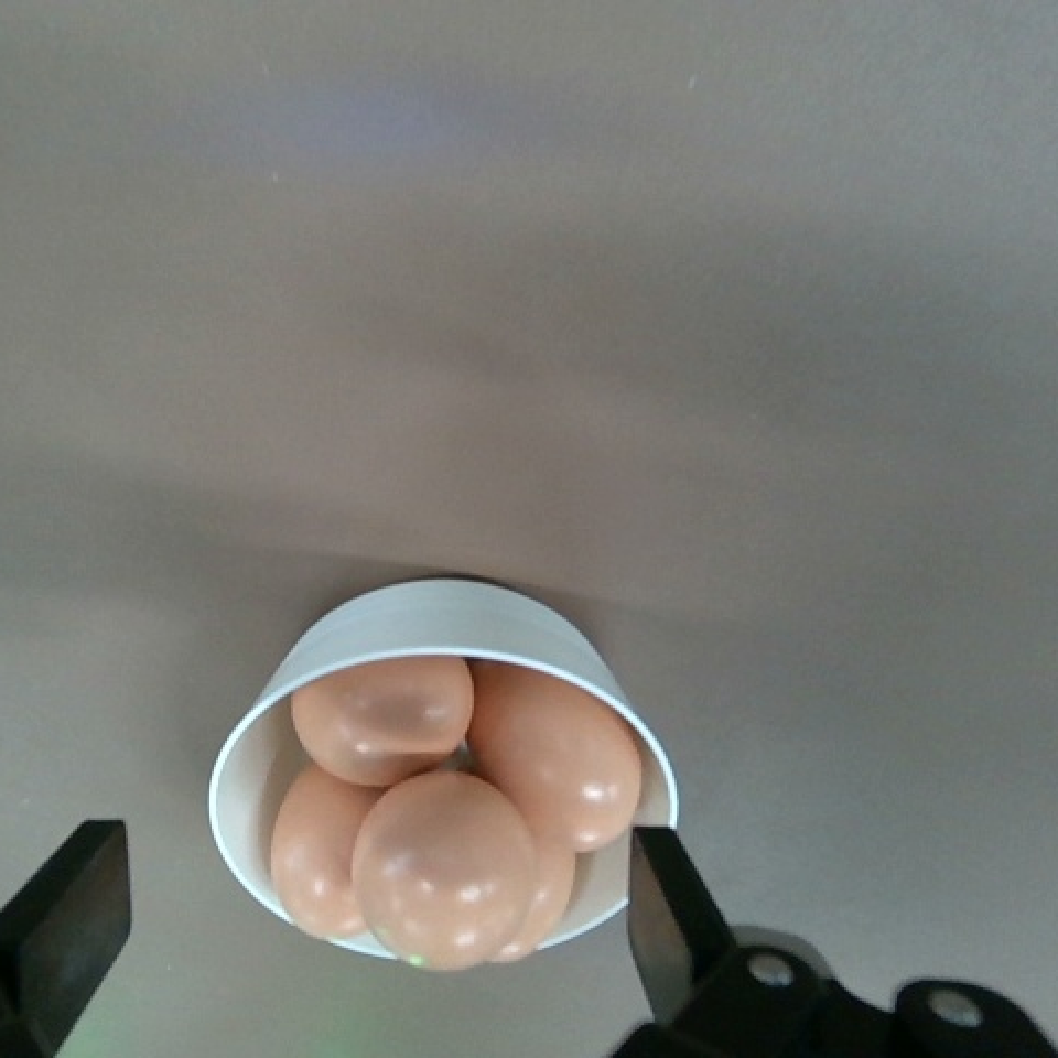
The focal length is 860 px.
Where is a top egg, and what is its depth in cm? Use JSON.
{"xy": [444, 865], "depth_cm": 18.2}
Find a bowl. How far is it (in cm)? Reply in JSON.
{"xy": [393, 629], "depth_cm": 19.9}
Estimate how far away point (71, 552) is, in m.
0.226
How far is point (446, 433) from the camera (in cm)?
20.7
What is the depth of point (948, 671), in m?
0.243
